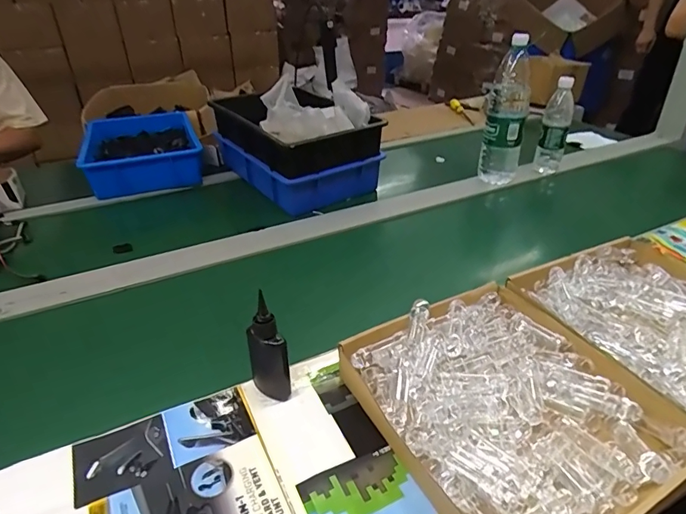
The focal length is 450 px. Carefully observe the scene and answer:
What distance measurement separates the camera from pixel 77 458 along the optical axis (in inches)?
18.62

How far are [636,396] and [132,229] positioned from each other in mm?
1067

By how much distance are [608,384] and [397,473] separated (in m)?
0.26

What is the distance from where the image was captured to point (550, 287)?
0.66 m

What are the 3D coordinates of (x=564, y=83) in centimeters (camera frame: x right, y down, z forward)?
(51.1, -40.0, 103.4)

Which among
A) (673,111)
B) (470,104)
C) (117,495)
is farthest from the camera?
(470,104)

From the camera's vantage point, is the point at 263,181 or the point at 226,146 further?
the point at 226,146

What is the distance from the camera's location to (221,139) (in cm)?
113.6

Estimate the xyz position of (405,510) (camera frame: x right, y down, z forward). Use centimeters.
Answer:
(6.0, 24.3, 43.1)

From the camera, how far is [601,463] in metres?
0.44

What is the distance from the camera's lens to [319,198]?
1.00 meters

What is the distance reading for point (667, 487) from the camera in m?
0.40

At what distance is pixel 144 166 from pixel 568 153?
1137 mm

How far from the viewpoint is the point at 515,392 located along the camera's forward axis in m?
0.49

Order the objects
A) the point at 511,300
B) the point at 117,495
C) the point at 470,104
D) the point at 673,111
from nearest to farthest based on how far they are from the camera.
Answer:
the point at 117,495 → the point at 511,300 → the point at 673,111 → the point at 470,104

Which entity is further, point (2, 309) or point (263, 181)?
point (263, 181)

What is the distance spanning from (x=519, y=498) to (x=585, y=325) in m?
0.26

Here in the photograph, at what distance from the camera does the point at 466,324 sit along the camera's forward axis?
564 millimetres

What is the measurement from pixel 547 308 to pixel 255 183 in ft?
2.27

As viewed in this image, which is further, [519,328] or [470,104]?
[470,104]

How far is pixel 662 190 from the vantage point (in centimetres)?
145.0

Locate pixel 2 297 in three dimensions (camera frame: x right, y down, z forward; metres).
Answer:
(-0.558, 0.067, 0.736)

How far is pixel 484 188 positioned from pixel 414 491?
78.6cm
